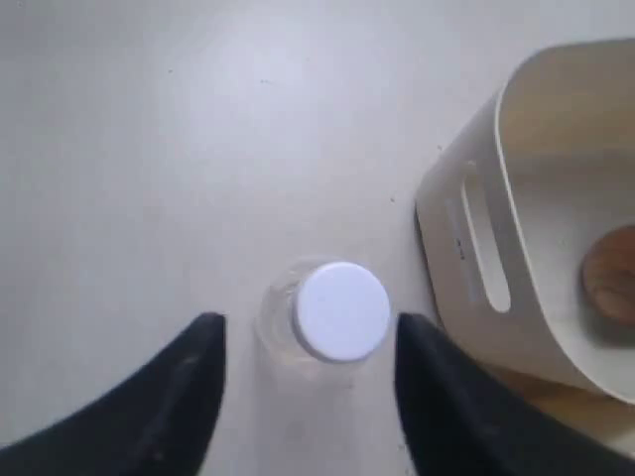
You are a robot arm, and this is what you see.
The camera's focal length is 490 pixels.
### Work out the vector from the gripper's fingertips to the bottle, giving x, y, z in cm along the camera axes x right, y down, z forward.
0.3, 0.6, 6.2

